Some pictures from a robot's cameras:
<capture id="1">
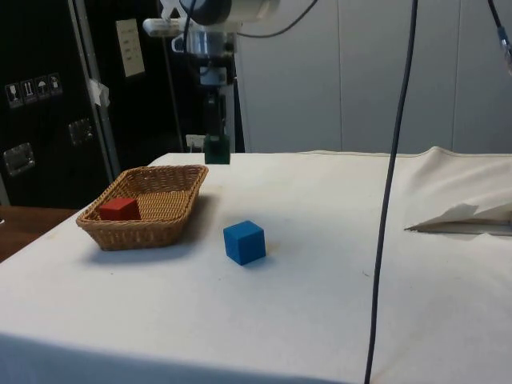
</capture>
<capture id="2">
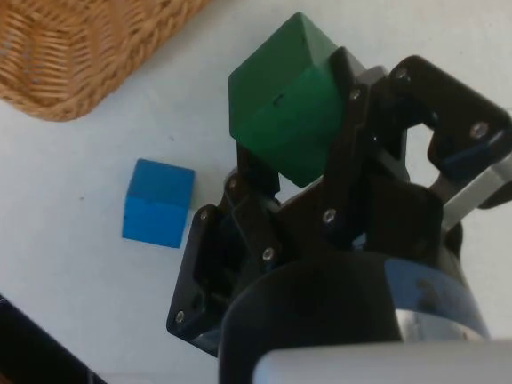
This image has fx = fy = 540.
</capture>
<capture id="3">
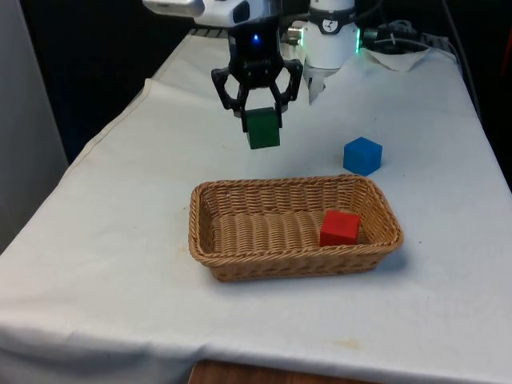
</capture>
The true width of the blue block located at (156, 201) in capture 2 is 1.9 inches.
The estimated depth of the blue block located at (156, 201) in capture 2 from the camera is 16.6 inches.
